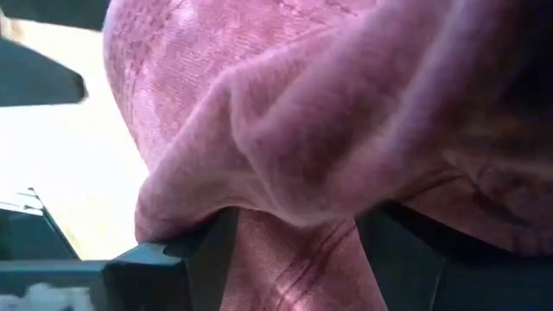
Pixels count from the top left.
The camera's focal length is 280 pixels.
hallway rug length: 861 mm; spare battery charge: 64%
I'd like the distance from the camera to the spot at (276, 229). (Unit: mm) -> Close to 106 mm.
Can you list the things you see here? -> I can see a folded pinkish cloth, dark gripper fingers at the bottom, a bright pale surface and some dark teal shapes on the left.
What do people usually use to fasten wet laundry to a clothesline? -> Clothespins
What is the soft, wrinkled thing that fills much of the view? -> A pink cloth
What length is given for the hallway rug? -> The hallway rug is given as 861 mm long.
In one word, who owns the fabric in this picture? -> Unknown
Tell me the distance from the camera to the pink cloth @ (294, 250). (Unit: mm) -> That's 106 mm.
